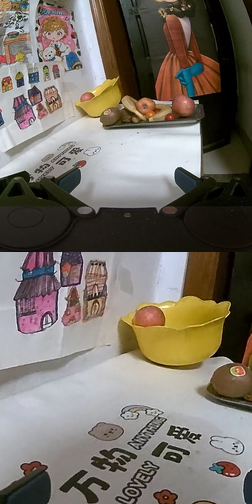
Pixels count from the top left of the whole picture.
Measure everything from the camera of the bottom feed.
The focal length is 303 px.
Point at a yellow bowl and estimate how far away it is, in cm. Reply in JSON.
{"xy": [179, 339], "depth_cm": 52.5}
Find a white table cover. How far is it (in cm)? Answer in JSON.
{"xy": [137, 454], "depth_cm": 28.0}
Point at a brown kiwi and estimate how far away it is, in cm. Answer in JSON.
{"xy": [234, 381], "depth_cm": 41.2}
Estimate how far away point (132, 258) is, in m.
0.570
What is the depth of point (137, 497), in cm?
22.1
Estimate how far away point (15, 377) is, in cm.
34.6
